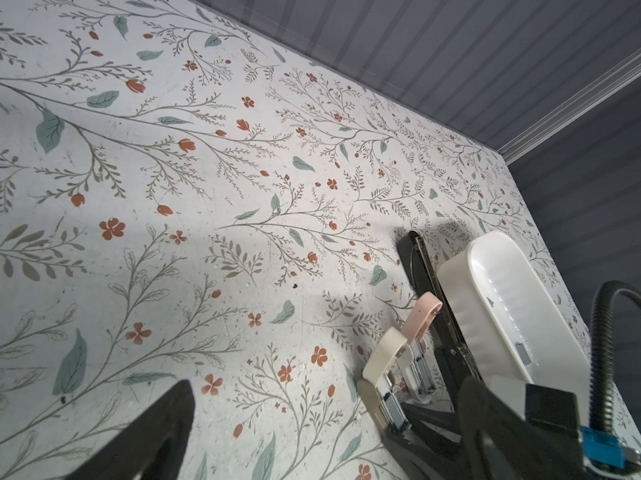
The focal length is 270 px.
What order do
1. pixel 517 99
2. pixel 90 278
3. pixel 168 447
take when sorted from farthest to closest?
pixel 517 99
pixel 90 278
pixel 168 447

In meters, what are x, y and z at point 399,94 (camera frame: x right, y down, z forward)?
(0.173, -0.299, 0.587)

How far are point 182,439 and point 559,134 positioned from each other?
0.96 metres

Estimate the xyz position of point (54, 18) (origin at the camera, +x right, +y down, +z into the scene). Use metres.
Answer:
(-0.251, -0.197, 0.261)

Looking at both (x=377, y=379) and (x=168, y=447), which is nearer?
(x=168, y=447)

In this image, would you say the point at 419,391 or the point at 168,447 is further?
the point at 419,391

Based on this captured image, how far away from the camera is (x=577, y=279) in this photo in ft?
2.08

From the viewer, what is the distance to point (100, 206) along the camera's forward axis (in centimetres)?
21.5

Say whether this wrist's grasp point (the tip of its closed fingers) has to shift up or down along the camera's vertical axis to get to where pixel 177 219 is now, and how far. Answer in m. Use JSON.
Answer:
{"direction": "up", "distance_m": 0.068}

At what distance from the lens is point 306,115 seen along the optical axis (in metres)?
0.39

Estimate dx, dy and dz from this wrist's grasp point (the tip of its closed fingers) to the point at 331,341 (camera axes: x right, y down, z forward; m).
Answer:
(0.009, 0.042, 0.169)

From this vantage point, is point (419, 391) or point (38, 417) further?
point (419, 391)

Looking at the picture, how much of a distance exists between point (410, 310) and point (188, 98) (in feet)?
1.12

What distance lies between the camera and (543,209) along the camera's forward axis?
70.8 cm

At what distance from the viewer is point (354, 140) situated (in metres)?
0.42

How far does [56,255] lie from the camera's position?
190mm

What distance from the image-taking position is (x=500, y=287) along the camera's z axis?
0.43 m

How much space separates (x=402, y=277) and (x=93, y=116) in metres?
0.36

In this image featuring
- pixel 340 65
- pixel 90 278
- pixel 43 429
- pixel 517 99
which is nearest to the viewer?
pixel 43 429

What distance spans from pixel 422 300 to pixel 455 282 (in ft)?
0.35

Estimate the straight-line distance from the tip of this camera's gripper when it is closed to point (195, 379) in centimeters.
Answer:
14.6

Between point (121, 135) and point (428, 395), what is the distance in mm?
382

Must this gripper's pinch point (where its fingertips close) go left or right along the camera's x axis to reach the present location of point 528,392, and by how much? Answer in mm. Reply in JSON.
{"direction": "right", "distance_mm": 129}

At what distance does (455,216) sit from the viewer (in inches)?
18.95

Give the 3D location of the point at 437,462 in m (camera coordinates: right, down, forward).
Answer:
(0.092, 0.164, 0.211)

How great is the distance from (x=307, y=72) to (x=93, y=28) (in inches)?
10.51

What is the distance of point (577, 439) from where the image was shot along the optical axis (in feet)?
0.45
